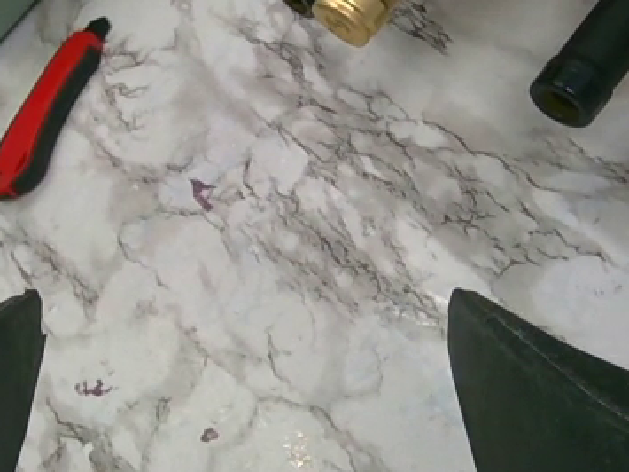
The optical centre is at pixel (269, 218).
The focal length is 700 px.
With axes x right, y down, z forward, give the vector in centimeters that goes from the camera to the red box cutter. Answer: (-17.1, -4.1, 48.0)
